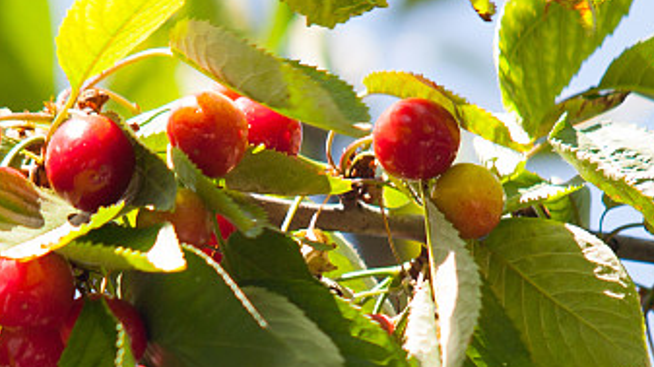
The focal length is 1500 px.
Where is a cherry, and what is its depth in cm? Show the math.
Location: (90, 160)
Edges: (76, 111), (101, 206)
Size in the image = √((101 − 76)² + (206 − 111)²) = 98 px
Physical size ≈ 1.9 cm
Depth = focal length × physical size / size in the image = 1500 × 1.9 / 98 = 29.1 cm
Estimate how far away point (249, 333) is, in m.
0.27
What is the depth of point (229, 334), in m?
0.27
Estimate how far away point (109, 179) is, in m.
0.29
